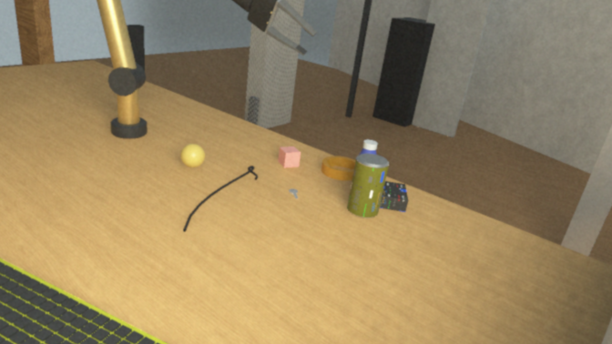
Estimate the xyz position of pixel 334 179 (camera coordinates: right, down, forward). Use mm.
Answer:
(69, 19, 1146)

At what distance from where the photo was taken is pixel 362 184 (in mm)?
954

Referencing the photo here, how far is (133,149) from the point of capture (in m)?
1.159

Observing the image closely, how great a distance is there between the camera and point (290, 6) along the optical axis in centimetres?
112.7

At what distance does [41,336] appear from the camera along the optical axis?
1.822 feet

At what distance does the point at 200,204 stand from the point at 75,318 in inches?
14.90

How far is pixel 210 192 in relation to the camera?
3.285 feet

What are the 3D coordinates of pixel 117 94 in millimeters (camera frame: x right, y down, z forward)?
(-478, -198, 1174)

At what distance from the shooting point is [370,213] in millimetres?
977

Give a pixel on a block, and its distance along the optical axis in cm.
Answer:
(289, 156), 116.5 cm

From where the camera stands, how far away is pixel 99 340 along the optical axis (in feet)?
1.856

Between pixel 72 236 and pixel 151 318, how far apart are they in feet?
0.848

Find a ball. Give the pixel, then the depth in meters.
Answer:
[192,155], 1.072 meters

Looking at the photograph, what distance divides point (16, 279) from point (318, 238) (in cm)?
50.0

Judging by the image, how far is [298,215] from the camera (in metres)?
0.960
